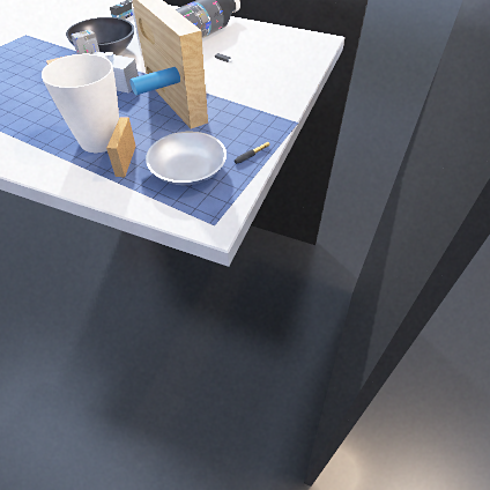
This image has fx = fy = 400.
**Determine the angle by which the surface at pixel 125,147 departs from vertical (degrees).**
0

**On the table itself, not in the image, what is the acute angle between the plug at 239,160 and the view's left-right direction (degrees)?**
41

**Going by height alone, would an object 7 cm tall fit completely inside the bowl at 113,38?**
No.

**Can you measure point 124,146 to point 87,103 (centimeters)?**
7

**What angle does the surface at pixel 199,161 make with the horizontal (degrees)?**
2

